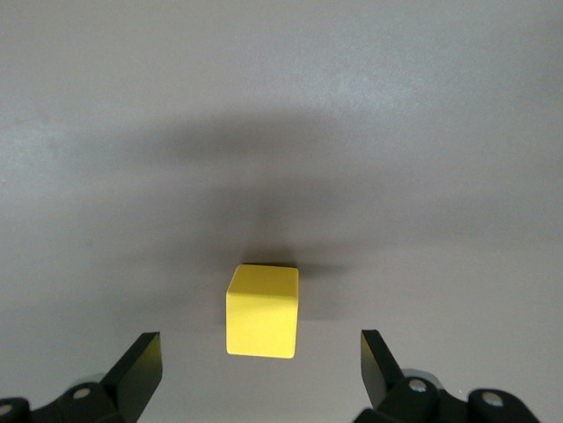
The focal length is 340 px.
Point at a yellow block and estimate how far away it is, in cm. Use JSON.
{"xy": [262, 293], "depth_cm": 23.4}
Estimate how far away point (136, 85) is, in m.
0.242
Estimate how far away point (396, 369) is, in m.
0.116
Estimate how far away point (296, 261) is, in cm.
27.4
